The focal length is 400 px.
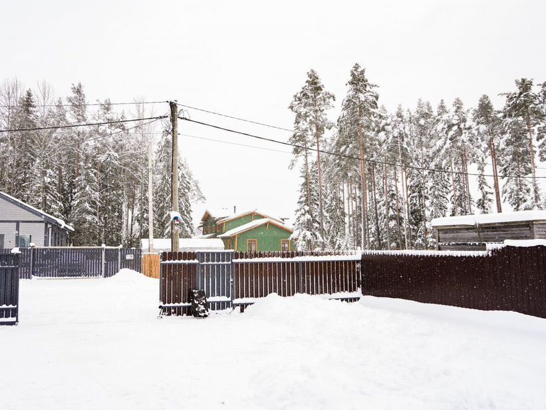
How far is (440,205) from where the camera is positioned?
130ft

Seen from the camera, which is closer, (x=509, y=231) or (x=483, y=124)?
(x=509, y=231)

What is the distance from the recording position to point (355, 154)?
3563cm

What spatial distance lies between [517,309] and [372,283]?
15.8 feet

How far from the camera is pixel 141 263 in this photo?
2496 cm

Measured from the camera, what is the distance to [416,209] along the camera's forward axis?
41645mm

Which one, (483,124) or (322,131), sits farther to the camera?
(483,124)

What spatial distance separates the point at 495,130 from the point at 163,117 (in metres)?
35.3

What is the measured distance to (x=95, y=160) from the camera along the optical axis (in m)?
38.7

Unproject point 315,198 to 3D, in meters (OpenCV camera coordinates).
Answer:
(4.28, -0.69, 41.56)

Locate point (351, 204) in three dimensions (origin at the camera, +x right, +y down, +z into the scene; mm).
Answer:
(10404, -203, 54914)

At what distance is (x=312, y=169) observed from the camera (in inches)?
1685

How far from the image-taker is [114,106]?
42.3 metres

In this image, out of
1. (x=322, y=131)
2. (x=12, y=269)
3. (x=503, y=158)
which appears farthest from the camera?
(x=503, y=158)

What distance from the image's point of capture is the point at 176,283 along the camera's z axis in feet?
37.7

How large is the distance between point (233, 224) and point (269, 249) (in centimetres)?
580

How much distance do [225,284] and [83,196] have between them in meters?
29.5

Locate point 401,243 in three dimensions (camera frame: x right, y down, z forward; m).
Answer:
(12.72, 3.83, 41.59)

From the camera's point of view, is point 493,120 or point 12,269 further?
point 493,120

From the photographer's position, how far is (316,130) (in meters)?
34.4

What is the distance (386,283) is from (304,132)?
22.6 meters

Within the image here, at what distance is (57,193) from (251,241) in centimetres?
2007

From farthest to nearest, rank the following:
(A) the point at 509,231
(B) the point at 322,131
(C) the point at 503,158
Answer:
(C) the point at 503,158, (B) the point at 322,131, (A) the point at 509,231
